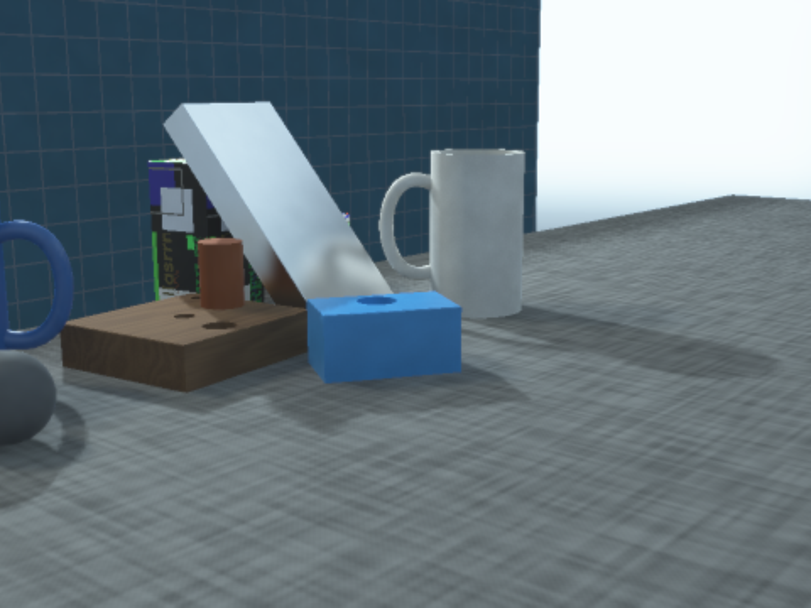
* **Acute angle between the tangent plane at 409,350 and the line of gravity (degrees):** 0°
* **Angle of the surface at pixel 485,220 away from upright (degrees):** 0°
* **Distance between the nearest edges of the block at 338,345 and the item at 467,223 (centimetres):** 9.9 centimetres
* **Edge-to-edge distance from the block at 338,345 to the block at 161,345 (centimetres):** 1.5 centimetres
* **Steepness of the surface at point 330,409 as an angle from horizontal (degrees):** 0°
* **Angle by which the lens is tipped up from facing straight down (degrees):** 78°
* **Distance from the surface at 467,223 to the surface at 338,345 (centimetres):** 18.6 centimetres
